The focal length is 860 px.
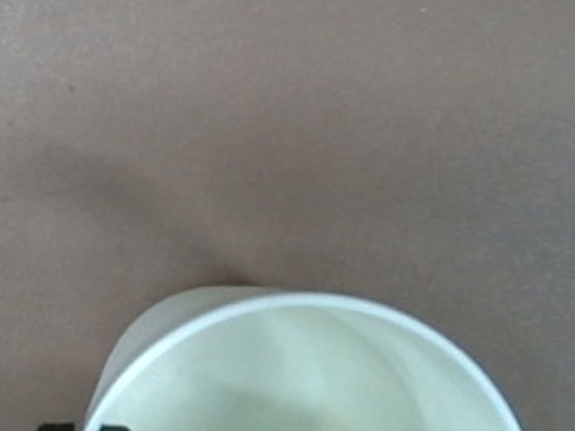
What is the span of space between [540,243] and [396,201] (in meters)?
0.037

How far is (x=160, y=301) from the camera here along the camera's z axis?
8.45 inches

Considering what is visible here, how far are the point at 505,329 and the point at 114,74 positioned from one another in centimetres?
11.6

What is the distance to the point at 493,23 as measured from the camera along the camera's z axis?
21.7 centimetres

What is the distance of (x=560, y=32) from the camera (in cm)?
21.9

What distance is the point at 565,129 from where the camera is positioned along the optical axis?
8.75 inches

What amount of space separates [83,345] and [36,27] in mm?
80

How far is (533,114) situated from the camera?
221 mm

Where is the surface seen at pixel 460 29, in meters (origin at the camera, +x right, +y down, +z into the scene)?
(0.041, -0.045, 0.216)

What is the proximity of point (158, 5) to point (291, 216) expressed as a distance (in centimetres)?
6.1

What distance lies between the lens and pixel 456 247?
0.223m

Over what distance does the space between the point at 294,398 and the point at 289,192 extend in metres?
0.050

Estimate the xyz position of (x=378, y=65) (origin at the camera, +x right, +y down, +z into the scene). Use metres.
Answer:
(0.021, -0.036, 0.214)

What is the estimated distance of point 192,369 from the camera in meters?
0.211

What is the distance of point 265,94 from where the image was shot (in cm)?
21.1

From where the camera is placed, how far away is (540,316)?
228 millimetres

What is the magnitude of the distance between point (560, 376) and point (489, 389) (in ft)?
0.258

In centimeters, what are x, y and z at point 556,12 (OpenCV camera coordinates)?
(6.3, -4.9, 21.8)
